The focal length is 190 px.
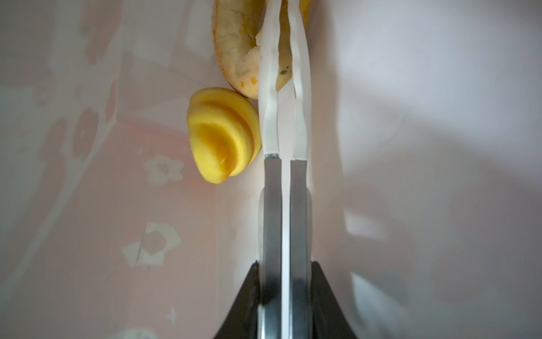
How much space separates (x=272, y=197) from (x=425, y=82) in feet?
0.22

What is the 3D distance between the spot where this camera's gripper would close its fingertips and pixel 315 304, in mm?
25

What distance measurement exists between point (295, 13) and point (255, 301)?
112 mm

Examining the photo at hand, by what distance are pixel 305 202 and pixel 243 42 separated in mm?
105

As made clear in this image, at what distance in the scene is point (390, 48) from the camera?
7.2 cm

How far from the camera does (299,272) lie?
0.07 metres

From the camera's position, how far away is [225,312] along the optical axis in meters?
0.19

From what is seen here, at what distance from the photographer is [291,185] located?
0.08 meters

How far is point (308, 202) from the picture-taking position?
0.08 metres

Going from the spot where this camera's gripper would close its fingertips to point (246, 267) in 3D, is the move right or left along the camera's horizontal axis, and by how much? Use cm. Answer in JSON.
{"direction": "left", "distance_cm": 3.3}

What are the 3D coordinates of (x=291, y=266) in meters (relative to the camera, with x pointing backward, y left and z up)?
(-0.075, -0.003, -0.038)

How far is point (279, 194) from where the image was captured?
80mm

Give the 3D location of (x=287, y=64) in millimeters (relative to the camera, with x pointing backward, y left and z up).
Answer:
(-94, -2, 46)

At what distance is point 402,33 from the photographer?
0.07 metres

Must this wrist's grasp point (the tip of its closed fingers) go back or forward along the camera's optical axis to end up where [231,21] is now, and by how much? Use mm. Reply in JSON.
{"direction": "forward", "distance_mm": 29}

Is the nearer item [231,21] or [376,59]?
[376,59]

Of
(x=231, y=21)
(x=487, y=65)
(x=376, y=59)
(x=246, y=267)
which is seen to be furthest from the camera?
(x=246, y=267)

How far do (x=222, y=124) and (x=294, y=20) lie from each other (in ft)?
0.28

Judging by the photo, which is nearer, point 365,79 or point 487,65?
point 487,65

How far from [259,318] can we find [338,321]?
29mm

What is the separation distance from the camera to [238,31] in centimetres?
12.4

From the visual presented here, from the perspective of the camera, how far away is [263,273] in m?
0.07

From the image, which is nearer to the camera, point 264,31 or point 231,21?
point 264,31

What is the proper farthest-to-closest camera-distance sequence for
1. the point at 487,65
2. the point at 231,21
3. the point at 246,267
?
1. the point at 246,267
2. the point at 231,21
3. the point at 487,65

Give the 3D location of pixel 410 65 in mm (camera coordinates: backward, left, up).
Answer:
(-67, -45, 33)

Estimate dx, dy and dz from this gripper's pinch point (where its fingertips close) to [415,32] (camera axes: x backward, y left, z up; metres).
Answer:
(0.028, -0.047, 0.093)
